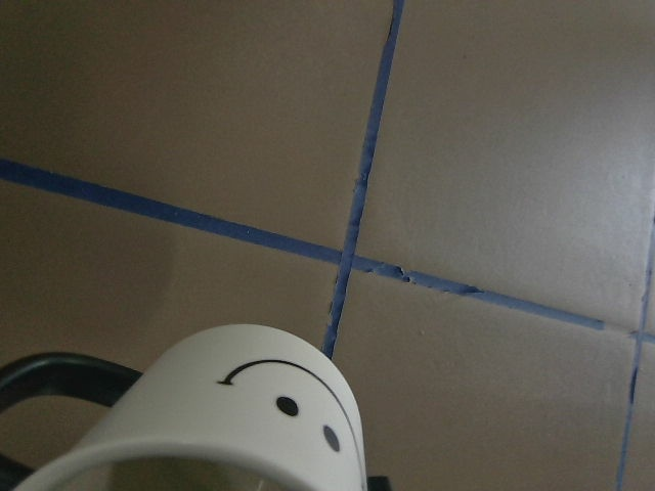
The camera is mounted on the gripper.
Depth comparison between the spot at pixel x=38, y=212 and the spot at pixel x=490, y=198: which is farther? Answer: the spot at pixel x=490, y=198
Check the photo: how much farther is the spot at pixel x=381, y=439 than the spot at pixel x=29, y=157? Answer: About 0.116 m.
Of the spot at pixel x=397, y=324 and the spot at pixel x=93, y=327, which lies nearer to the camera? Answer: I'd say the spot at pixel x=93, y=327.
What's the camera's distance to the spot at pixel x=136, y=435? Answer: Looks like 0.093 m.
What's the spatial distance between the spot at pixel x=38, y=212 and the spot at pixel x=93, y=327? Answer: That's roughly 0.066 m.
Work out how far the spot at pixel x=381, y=439 is from the spot at pixel x=29, y=157. Answer: Approximately 0.290 m.
